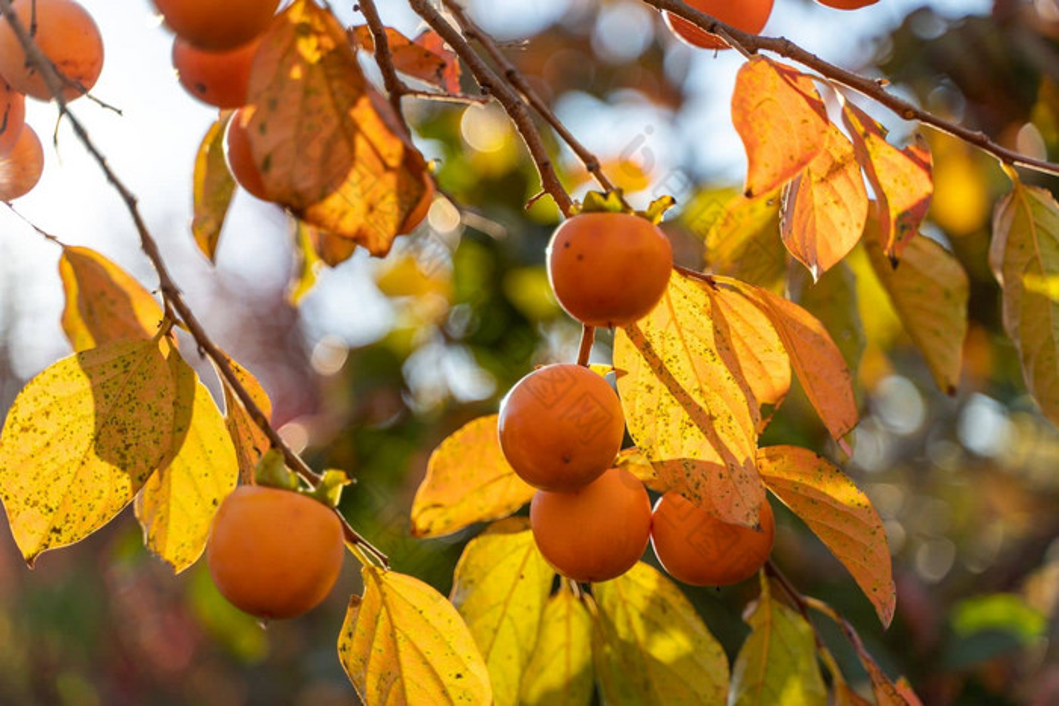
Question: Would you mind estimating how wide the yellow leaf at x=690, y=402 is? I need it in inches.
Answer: Around 2.3in across.

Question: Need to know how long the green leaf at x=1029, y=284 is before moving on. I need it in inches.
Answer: Roughly 5.3in at its longest.

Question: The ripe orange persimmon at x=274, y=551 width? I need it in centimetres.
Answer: Approximately 5.9cm.

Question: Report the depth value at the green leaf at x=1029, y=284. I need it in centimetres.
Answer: Approximately 82.7cm.

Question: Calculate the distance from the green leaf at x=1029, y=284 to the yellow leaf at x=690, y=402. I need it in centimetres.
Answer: I get 23.2cm.

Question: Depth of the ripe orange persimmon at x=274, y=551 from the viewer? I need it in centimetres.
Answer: Approximately 65.6cm.

